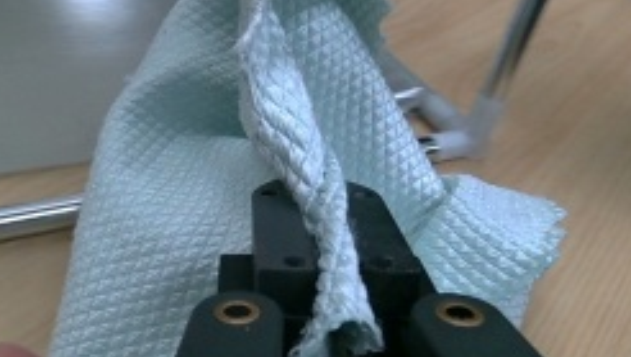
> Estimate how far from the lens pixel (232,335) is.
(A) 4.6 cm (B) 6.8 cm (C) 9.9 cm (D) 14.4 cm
B
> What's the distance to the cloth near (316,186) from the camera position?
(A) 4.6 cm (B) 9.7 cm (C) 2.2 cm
B
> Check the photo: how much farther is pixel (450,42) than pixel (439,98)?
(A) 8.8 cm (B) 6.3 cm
B
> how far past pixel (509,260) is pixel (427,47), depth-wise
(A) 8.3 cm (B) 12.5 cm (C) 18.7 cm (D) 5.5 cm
C
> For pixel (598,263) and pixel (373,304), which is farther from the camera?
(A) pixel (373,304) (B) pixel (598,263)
B
